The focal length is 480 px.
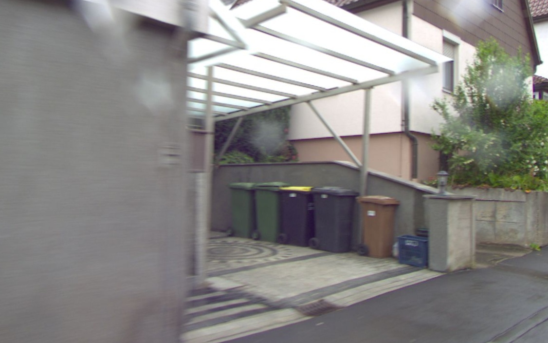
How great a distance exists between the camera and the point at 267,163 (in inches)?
393

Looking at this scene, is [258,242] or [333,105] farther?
[333,105]

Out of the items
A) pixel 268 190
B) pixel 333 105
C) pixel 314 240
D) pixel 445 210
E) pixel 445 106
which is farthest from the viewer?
pixel 333 105

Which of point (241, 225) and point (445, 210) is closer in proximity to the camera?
point (445, 210)

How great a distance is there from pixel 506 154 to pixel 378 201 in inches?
165

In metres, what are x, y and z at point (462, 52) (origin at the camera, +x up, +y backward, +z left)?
(2.86, -12.65, -4.64)

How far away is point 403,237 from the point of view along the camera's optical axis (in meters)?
8.01

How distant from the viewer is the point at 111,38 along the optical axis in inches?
123

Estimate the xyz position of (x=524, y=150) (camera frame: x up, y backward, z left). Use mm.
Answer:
(426, -10830, -5218)

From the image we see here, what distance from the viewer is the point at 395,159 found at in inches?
439

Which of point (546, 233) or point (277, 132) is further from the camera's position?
point (277, 132)

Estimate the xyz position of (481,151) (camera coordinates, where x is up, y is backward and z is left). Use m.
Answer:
(0.40, -10.79, -4.34)

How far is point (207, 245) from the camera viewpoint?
826cm

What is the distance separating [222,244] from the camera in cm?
848

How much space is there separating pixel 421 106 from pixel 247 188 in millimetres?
4365

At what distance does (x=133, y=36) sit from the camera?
3251 mm

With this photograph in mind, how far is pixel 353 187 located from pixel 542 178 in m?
3.92

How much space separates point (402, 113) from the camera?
36.1ft

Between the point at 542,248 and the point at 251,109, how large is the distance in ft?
19.5

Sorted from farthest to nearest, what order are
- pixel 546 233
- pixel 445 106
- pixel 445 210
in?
pixel 445 106, pixel 546 233, pixel 445 210

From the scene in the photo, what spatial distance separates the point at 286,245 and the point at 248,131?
13.1 feet

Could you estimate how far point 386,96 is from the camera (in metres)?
11.2

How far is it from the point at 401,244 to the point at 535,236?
153 inches
